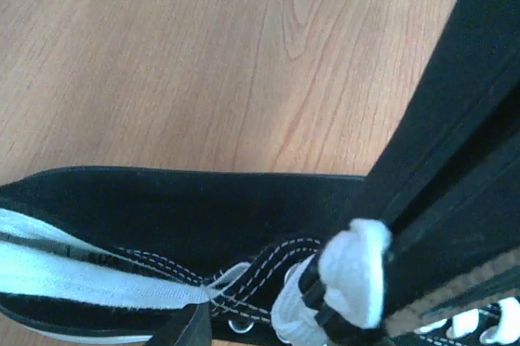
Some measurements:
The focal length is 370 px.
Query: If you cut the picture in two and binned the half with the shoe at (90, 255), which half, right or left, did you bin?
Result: Left
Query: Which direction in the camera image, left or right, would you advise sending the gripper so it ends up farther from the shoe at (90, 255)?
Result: Right
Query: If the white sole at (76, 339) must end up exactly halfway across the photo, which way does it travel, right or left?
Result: Right
